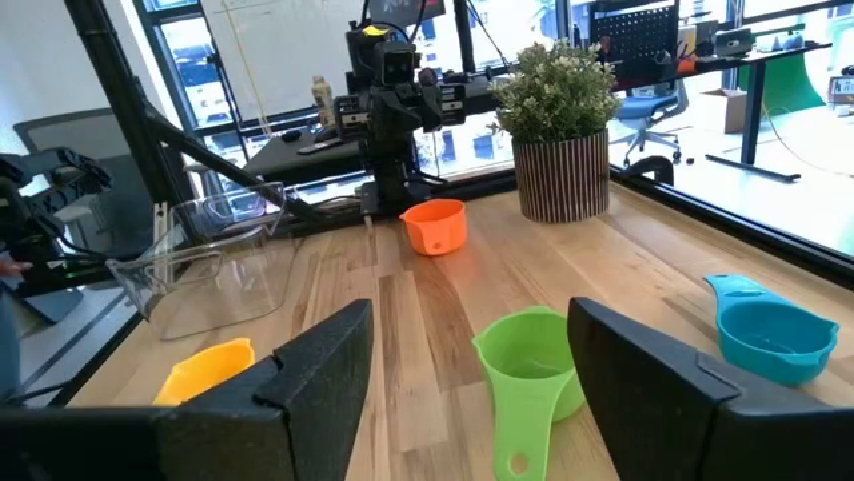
> how far left right up down to get on the light blue cup
In mm, please. Roughly is fine. Digits only. Count right and down as positive.
(237, 119)
> How far forward is the light blue cup, measured from the fingertips along where the gripper points? In mm, please. Roughly is fine. Digits only.
173
